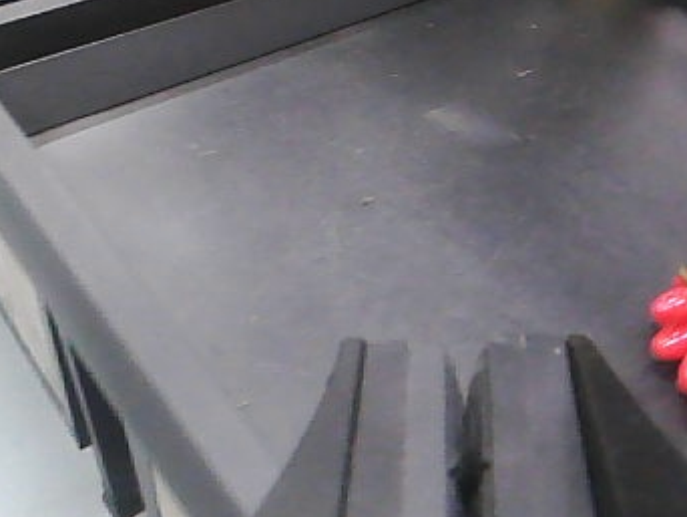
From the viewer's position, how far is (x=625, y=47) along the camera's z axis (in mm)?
841

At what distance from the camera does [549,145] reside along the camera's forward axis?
0.738 metres

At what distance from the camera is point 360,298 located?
0.629 m

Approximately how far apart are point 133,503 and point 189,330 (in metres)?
0.754

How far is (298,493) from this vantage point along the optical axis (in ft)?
0.316

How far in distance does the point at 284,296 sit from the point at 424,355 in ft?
1.702

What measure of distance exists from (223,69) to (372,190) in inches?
7.82

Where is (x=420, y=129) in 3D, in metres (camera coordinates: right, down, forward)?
(0.059, -0.098, 0.756)

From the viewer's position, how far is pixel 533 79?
2.639 ft

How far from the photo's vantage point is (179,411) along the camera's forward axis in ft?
1.589

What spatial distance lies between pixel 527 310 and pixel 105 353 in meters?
0.246

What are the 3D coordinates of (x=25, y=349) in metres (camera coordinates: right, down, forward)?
(-0.447, 0.124, 1.503)

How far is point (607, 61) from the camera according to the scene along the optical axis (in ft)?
2.700

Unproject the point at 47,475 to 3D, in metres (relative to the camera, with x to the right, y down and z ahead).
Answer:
(-0.375, 0.274, 1.378)

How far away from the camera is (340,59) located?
82.9 cm

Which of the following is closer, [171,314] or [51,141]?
[171,314]

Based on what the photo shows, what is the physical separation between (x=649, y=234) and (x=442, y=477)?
1.972 ft

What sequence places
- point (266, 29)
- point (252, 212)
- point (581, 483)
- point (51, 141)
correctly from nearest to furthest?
point (581, 483), point (252, 212), point (51, 141), point (266, 29)

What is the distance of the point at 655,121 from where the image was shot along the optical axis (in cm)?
76.0

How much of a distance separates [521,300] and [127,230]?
10.46 inches

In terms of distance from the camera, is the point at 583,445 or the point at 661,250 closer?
the point at 583,445

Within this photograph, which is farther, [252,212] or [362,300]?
[252,212]

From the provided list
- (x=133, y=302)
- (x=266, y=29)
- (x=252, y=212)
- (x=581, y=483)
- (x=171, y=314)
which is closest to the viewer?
(x=581, y=483)
